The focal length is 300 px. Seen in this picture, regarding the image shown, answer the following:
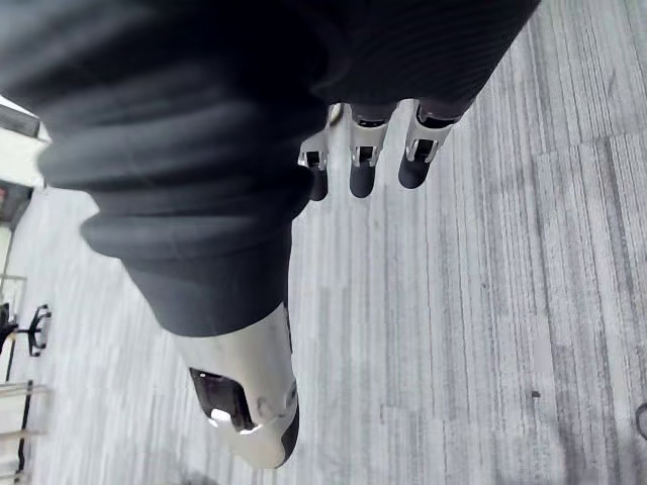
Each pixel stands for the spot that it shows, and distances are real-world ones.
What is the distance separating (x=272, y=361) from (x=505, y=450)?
26.21 inches

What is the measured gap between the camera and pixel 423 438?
62.4 cm

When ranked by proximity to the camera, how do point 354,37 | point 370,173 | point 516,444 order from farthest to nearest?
point 516,444
point 370,173
point 354,37

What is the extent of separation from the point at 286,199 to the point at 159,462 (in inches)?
63.35

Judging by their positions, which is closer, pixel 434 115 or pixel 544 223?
pixel 434 115

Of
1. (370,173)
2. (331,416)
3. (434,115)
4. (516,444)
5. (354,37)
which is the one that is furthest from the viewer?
(331,416)

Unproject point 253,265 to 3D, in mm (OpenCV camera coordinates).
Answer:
(-13, 2, 64)

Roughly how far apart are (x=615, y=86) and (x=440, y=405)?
684 mm

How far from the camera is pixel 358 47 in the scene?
6.1cm

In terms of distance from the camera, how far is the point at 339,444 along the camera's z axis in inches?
28.91

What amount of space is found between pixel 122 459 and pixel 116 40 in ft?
6.37

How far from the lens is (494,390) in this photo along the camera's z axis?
570 millimetres

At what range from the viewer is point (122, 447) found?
1464 mm

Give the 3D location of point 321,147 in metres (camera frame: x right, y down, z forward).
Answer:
(0.003, -0.051, 0.146)

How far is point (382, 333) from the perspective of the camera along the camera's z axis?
2.349ft

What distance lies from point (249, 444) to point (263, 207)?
2.51 inches

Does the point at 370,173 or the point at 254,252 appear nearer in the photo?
the point at 254,252

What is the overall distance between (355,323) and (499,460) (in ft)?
1.23

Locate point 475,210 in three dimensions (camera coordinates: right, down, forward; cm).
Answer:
(34.0, -9.3, 64.7)

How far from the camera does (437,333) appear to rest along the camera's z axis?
0.65 metres

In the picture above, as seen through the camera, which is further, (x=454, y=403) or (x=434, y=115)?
(x=454, y=403)

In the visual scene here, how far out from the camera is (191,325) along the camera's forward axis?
0.07 metres

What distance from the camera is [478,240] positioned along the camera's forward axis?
0.63 m
